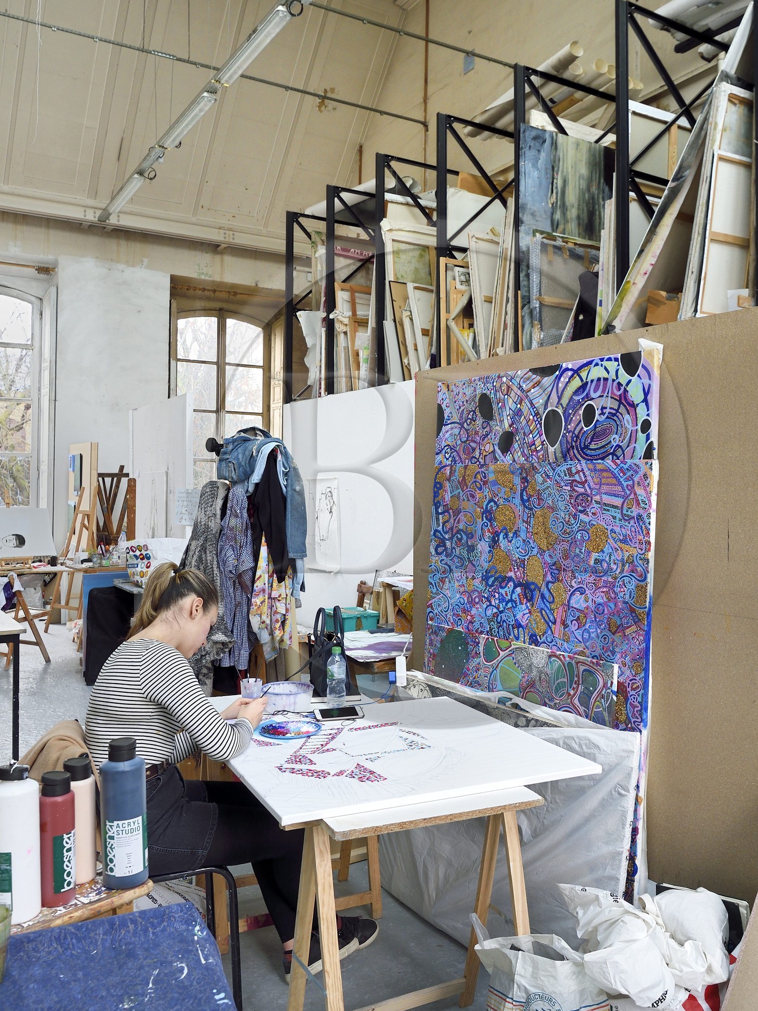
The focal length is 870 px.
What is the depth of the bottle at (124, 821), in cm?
167.0
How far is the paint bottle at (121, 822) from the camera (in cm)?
167.0
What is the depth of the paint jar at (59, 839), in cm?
159.0
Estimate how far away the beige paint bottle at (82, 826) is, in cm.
169.0
